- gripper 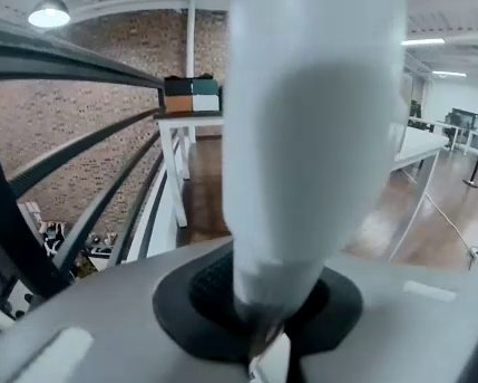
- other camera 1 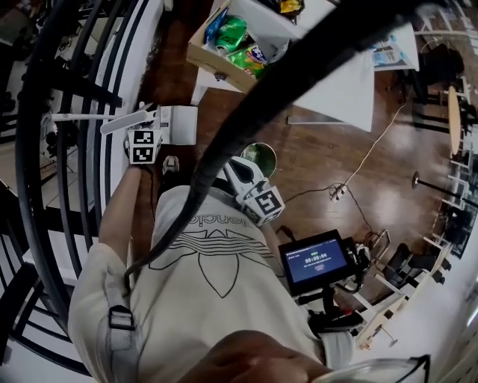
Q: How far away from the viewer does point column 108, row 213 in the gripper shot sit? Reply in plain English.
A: Point column 108, row 213 in the gripper shot is at a depth of 2.81m.
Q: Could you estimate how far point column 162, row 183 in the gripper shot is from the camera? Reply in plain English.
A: The camera depth at point column 162, row 183 in the gripper shot is 1.21m.
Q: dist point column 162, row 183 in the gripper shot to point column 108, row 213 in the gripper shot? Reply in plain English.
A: The Euclidean distance from point column 162, row 183 in the gripper shot to point column 108, row 213 in the gripper shot measures 2.52m.
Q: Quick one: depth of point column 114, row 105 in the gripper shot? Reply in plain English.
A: The camera is separated from point column 114, row 105 in the gripper shot by 2.04m.
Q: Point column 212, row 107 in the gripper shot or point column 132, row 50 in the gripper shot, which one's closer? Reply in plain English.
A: Point column 132, row 50 in the gripper shot and point column 212, row 107 in the gripper shot differ in depth, and the closer of them is point column 212, row 107 in the gripper shot.
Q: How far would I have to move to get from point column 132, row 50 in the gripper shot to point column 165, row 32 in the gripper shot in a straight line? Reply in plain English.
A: Measured point to point, point column 132, row 50 in the gripper shot and point column 165, row 32 in the gripper shot are 0.57m apart.
